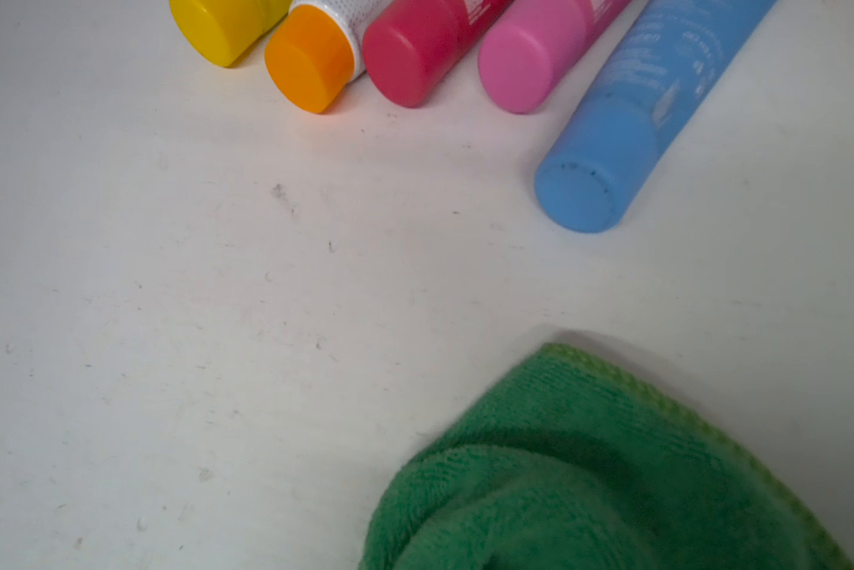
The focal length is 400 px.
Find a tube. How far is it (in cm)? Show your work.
Pixel: (695, 24)
Opposite edges: (614, 51), (695, 110)
Apparent size = sqrt((695 - 614)^2 + (110 - 51)^2) = 100 px
Real size: about 2.9 cm
Distance = focal length * real size / apparent size = 400 * 2.9 / 100 = 11.6 cm
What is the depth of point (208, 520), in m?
0.111
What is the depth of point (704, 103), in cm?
13.6
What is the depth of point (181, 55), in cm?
17.0
